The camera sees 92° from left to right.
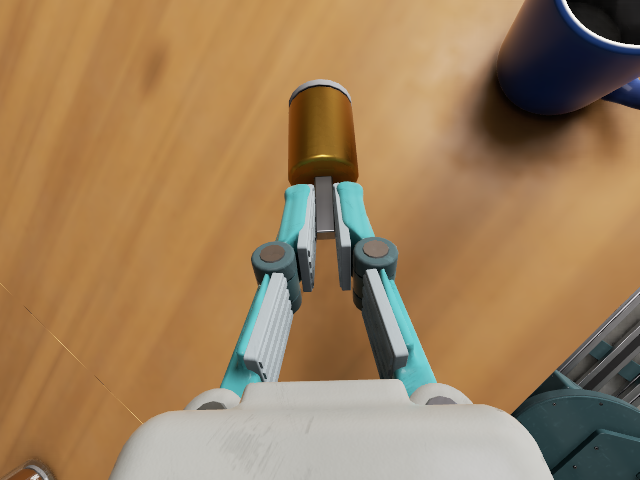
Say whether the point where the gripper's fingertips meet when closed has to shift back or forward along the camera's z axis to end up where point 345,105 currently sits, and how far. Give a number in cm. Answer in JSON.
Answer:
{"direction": "forward", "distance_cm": 1.8}

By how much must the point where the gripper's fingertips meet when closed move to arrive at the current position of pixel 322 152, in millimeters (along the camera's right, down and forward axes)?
(-1, -31, 0)

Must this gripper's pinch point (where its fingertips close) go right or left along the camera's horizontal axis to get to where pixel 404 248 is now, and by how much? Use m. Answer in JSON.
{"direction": "right", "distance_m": 0.067}

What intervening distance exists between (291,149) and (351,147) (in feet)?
0.094

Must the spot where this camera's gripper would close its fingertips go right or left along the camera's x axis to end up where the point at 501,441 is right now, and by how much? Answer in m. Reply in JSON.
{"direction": "right", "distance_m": 0.026}

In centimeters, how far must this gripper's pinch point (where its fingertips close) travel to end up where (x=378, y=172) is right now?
13.6

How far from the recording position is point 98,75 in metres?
0.322

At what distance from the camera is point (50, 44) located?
335 mm

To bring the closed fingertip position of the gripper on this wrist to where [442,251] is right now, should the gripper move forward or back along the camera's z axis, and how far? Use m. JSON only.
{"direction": "forward", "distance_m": 0.110}

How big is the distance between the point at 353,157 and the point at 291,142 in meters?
0.031

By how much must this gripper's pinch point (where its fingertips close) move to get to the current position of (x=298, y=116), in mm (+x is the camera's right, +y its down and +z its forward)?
(-13, -53, 14)

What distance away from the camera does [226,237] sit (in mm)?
297

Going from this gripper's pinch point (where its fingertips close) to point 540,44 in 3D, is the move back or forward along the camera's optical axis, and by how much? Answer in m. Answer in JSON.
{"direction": "forward", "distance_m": 0.022}

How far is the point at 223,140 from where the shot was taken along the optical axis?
0.289 metres

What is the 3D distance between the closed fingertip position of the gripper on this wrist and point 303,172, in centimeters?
2.8

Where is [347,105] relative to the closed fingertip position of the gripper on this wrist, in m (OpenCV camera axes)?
(0.012, -0.061, 0.020)

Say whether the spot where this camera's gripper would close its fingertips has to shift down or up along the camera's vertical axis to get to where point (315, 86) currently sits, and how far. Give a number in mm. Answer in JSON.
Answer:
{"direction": "up", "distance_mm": 70}

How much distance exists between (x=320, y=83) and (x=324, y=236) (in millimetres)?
78

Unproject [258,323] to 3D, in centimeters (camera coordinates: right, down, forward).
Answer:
(-1.7, 2.3, 8.3)

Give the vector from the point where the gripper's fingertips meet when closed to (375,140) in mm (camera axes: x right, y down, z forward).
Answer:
(43, -74, 116)
